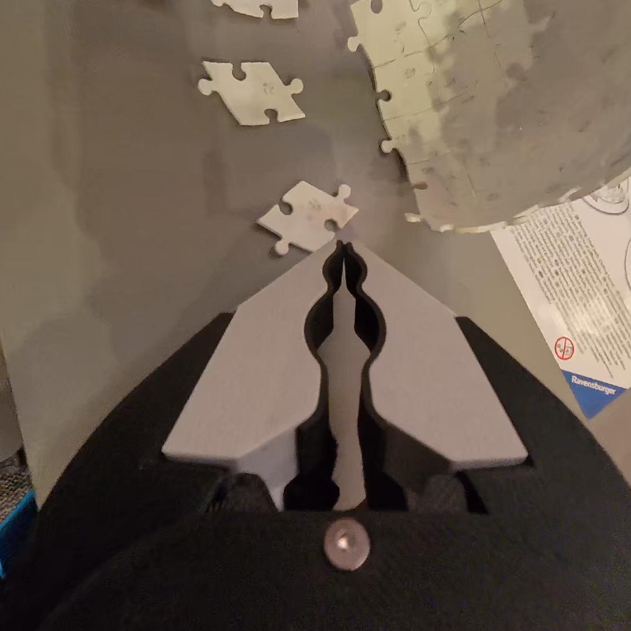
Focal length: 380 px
Quick one: how much further out is the point at (169, 59) than the point at (353, 531)? Answer in a sentence.
=> From the viewpoint, the point at (169, 59) is farther than the point at (353, 531) by approximately 9.2 cm.
Report the point-to-point distance between the point at (345, 260) and the point at (169, 59). Answer in a sentence.
=> The distance separating the point at (345, 260) and the point at (169, 59) is roughly 10.8 cm.
How much distance separates the camera from the point at (345, 260)? Answer in a sentence.
=> The picture puts the point at (345, 260) at a depth of 12.6 cm.
